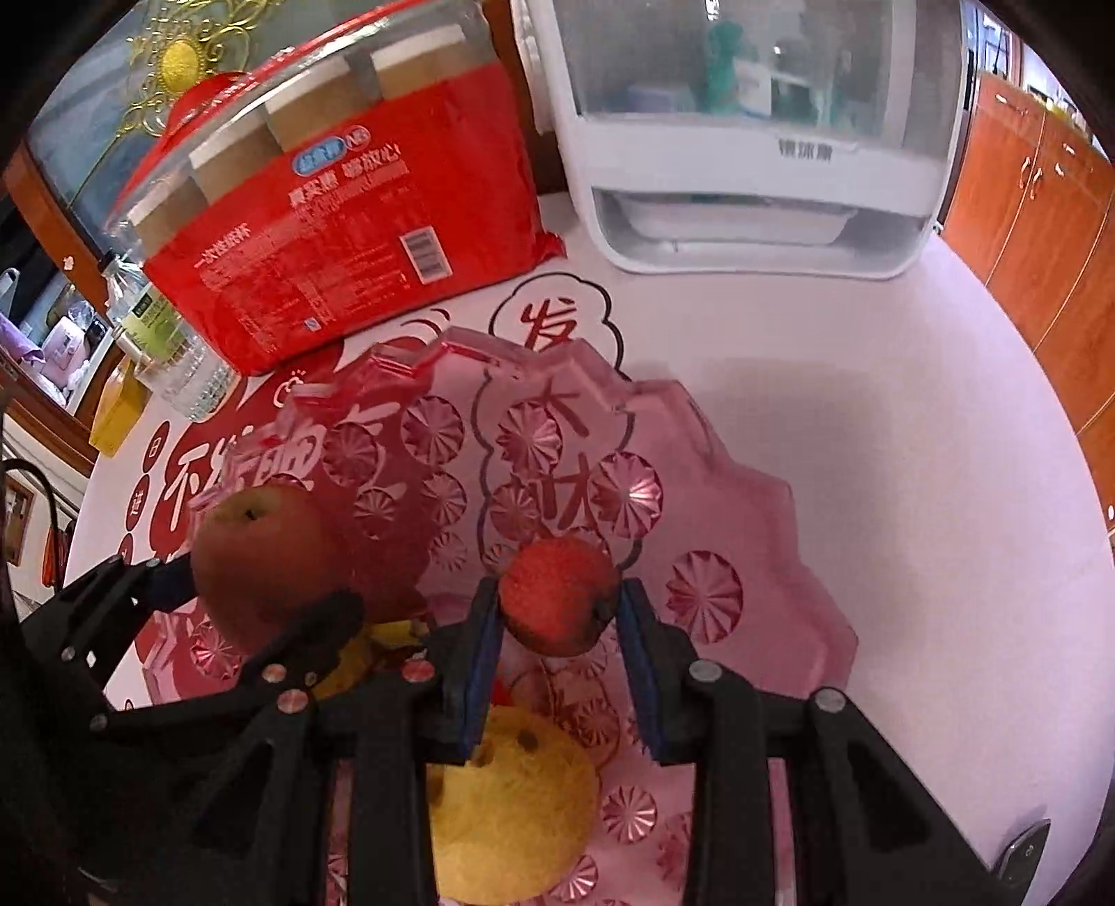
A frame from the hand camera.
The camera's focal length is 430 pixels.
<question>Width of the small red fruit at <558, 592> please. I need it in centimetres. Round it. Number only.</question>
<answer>3</answer>
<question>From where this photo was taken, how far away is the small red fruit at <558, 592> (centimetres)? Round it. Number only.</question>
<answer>10</answer>
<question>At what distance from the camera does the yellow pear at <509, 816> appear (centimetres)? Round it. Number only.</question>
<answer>9</answer>
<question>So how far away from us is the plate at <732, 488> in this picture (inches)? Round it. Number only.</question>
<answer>5</answer>
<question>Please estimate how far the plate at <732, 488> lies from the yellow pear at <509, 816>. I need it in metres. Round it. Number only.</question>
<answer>0.11</answer>
